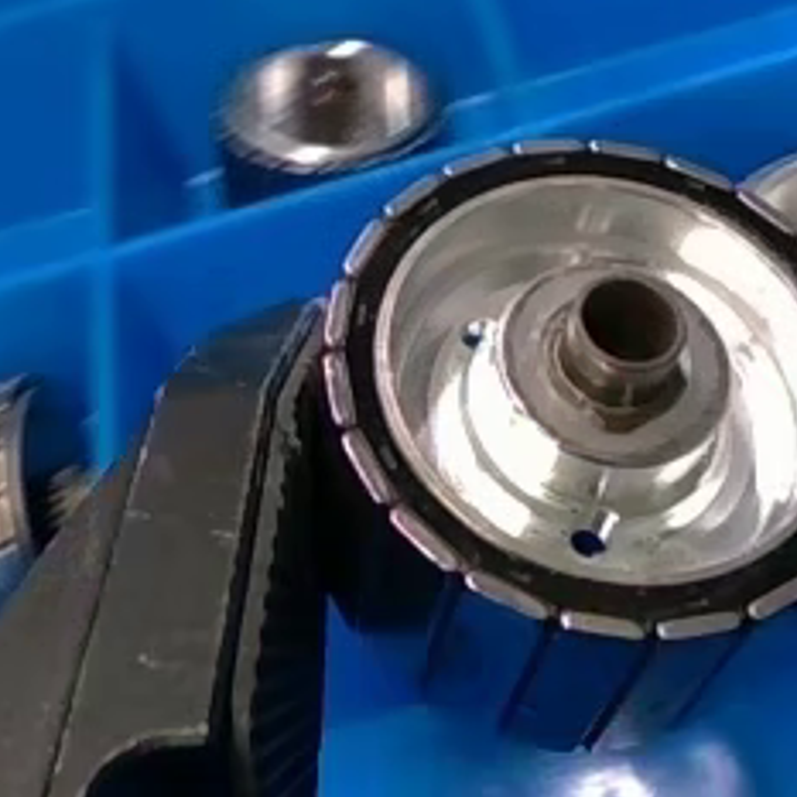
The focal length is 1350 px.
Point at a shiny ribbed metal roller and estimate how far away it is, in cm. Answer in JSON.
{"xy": [607, 415], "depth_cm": 8.0}
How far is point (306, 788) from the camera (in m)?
0.07
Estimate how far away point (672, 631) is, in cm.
7.4
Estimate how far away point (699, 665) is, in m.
0.08
